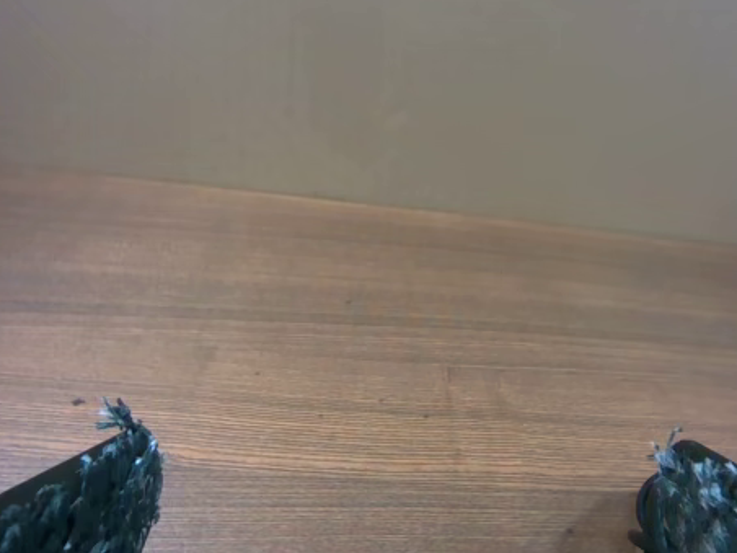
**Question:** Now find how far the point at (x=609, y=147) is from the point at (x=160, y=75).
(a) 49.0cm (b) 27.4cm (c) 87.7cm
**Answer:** a

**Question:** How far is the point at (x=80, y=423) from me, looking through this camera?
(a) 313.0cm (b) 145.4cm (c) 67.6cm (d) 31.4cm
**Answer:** d

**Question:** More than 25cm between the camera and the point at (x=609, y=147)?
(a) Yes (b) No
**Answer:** a

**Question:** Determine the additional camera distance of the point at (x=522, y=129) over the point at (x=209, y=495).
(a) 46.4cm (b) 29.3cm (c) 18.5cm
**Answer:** b

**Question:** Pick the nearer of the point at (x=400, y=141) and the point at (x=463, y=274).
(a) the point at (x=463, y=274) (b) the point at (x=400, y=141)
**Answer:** a

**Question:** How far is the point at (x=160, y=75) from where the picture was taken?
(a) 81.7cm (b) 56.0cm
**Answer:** b

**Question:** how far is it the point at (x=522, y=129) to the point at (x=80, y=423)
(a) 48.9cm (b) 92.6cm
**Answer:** a

